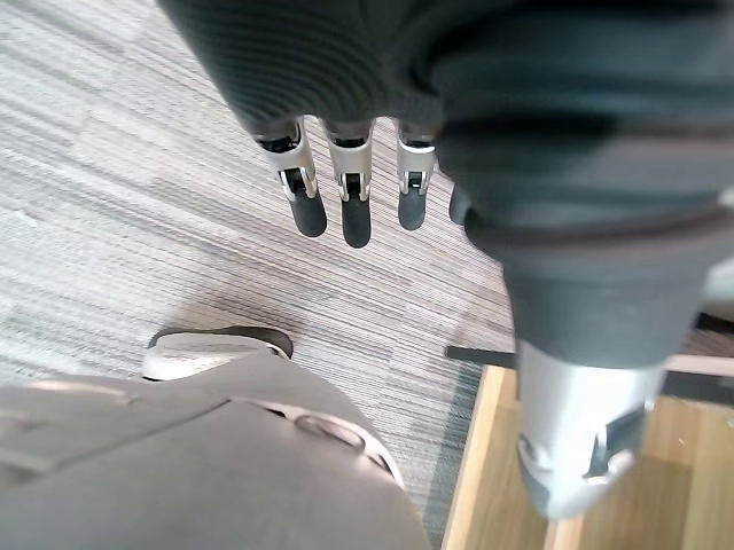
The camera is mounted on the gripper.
Q1. Camera distance of point 88,222? Roughly is fine.
A1. Point 88,222 sits about 46 cm away.

Q2. Check whether the distance from the camera to point 68,224 exceeds 20 cm. Answer yes or no.
A2. Yes

Q3. Does the camera see point 451,228 from a shorter distance than point 284,39? Answer yes or no.
A3. No

Q4. what depth is point 37,187 at
Roughly is fine.
A4. 45 cm, roughly.

Q5. What's the z-distance of point 195,479 from the camera? Roughly is fine.
A5. The camera is 8 cm from point 195,479.

Q6. What distance separates point 657,497 from the camera? Roughly is fine.
A6. That's 37 cm.

